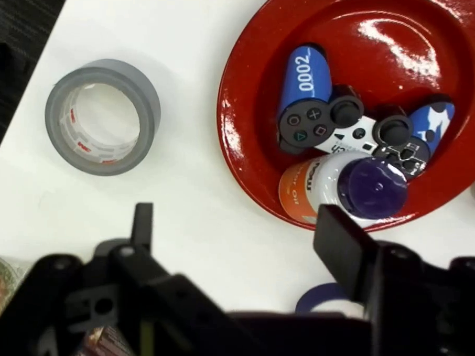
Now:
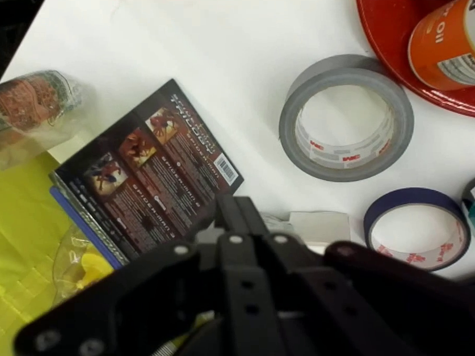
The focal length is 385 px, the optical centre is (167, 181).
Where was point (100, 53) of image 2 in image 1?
[35, 234]
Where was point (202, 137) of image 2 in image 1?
hidden
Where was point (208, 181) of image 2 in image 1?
hidden
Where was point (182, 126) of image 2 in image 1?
hidden
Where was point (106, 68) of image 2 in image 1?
[44, 245]
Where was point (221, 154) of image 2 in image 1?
hidden
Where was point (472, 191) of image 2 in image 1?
hidden
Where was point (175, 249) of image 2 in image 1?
on the gripper
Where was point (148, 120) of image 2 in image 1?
hidden
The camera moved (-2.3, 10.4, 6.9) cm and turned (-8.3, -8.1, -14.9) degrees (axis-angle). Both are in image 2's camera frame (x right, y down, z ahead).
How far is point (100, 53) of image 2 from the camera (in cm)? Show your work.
In image 1: (35, 234)
Lens distortion: small
With the camera's turn undone = (35, 234) rotated by (8.3, 8.1, 14.9) degrees = (92, 150)
Shift in y = 150 - 53 = 97 px
Pixels from centre = 150 - 181 = -31 px
Depth = (focal length * move down - pixels from centre * move ahead) / shift = (385 * 10.4 - (-31) * 6.9) / 97 = (4004 - (-213.9)) / 97 = 4217.9 / 97 = 43.5 cm
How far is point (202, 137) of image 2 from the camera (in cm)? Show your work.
In image 1: hidden, so can't triangulate
Depth ≈ 41.0 cm
